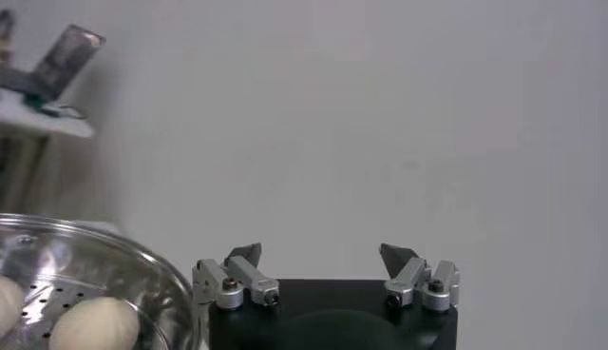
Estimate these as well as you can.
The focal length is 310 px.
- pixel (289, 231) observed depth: 53.3 cm
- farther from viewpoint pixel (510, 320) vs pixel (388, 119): pixel (388, 119)
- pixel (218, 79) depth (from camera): 72.0 cm
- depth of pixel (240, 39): 70.0 cm
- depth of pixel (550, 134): 35.3 cm
